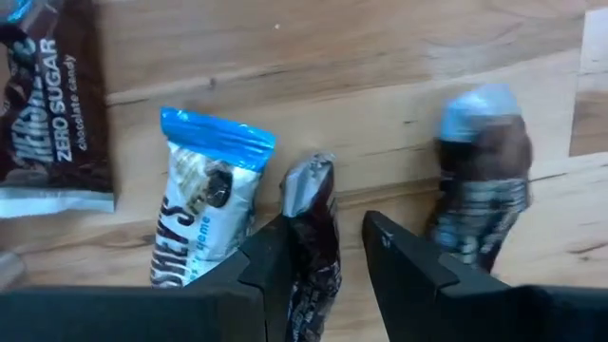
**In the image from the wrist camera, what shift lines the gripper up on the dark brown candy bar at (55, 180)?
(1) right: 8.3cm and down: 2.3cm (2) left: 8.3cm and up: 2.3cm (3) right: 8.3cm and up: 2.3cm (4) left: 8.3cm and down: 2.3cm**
(2) left: 8.3cm and up: 2.3cm

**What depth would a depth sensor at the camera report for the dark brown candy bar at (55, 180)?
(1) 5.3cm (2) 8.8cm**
(2) 8.8cm

